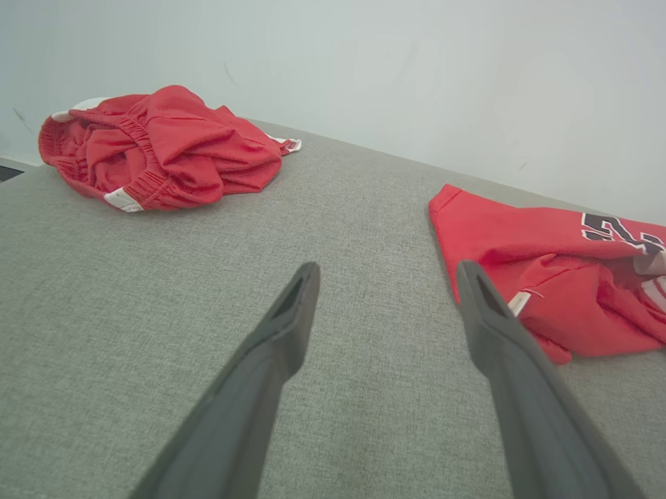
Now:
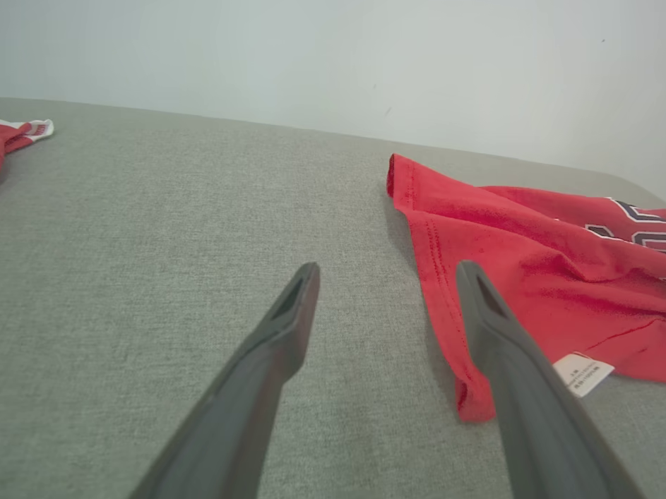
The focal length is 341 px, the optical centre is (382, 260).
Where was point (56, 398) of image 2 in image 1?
[325, 308]
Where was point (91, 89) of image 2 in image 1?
[299, 121]
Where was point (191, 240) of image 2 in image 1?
[396, 234]
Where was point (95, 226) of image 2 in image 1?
[337, 213]
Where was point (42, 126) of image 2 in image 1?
[294, 143]
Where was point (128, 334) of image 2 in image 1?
[364, 283]
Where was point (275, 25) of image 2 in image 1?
[447, 86]
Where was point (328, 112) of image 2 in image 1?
[474, 159]
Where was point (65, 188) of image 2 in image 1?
[315, 186]
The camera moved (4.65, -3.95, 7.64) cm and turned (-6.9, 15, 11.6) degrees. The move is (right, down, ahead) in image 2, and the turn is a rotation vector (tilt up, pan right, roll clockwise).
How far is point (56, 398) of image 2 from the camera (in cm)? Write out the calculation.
Same point in image 1: (325, 308)
Lens distortion: too large to triangulate
Estimated depth ≈ 13.5 cm
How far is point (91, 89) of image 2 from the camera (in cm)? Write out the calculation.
Same point in image 1: (299, 121)
Lens distortion: too large to triangulate
Estimated depth ≈ 46.5 cm
